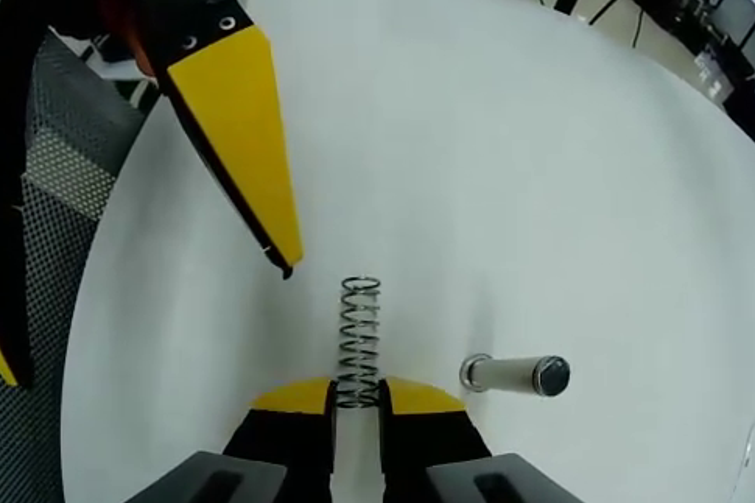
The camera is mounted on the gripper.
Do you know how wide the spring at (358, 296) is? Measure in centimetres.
1.5 centimeters
